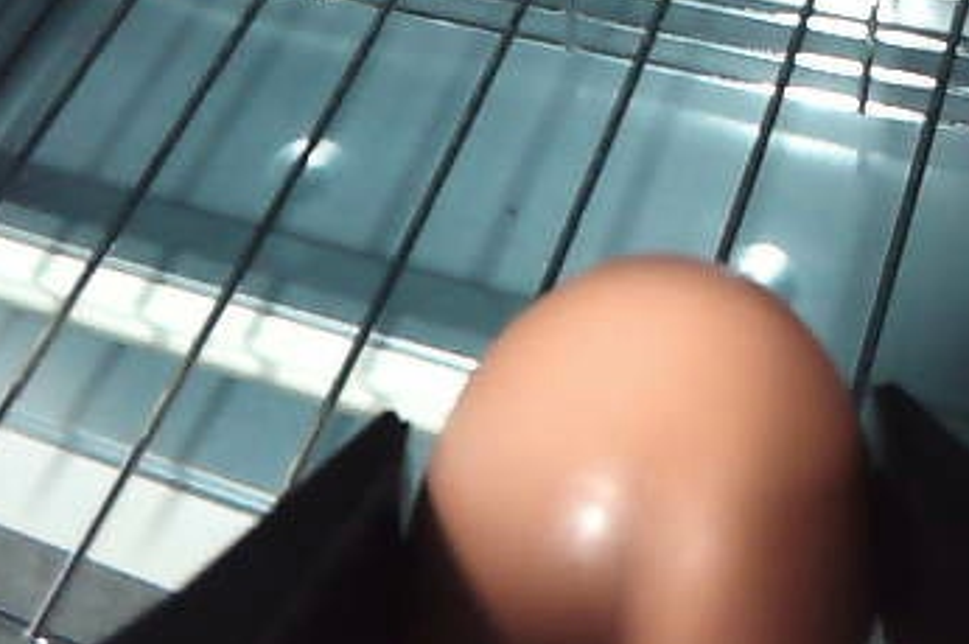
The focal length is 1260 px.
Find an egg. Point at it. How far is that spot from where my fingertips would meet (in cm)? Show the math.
Where the fingertips would meet: at (642, 441), depth ≈ 12.3 cm
Egg: at (645, 583), depth ≈ 9.8 cm
Ahead = object depth - fingertip depth = 9.8 - 12.3 = -2.5 cm
Right of the fingertips ≈ 0.0 cm
Down from the fingertips ≈ 0.5 cm
Straight-line distance = sqrt(ahead^2 + right^2 + down^2) = sqrt((-2.5)^2 + 0.0^2 + 0.5^2) = 2.5 cm
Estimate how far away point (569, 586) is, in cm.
9.9
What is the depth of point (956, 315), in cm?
24.1
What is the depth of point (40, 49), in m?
0.297
